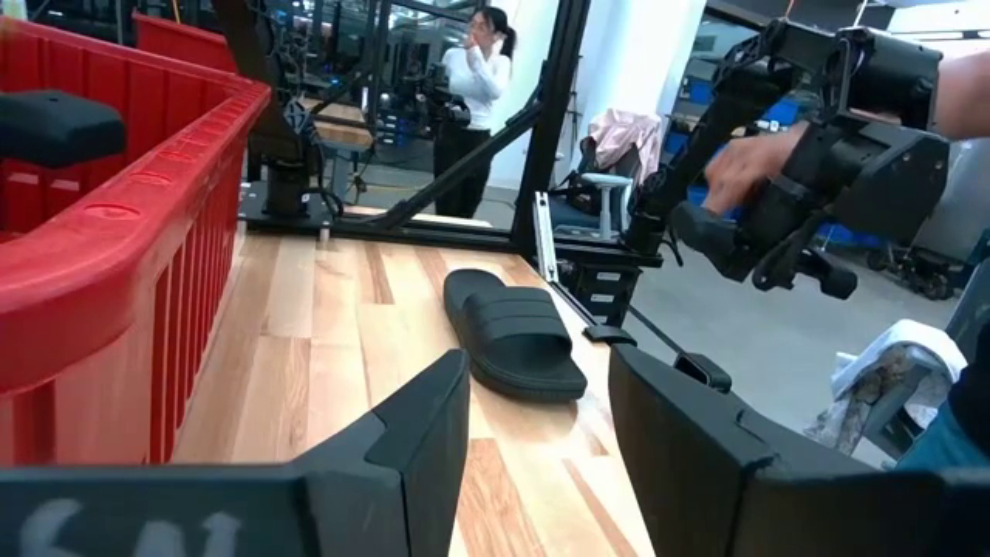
**What up/down adjustment of the end effector, in its own frame, centers it on the bin at pixel 118,225 (centimetres)?**
Move 3.3 centimeters up.

**Quick check: fingertips to the strap at pixel 506,311, along the approach axis, how far (centimetres)?**
Close to 34.6 centimeters.

**how far left or right do the fingers have to go to be in line with the strap at pixel 506,311
In centimetres, please.**
Around 0.4 centimeters to the left.

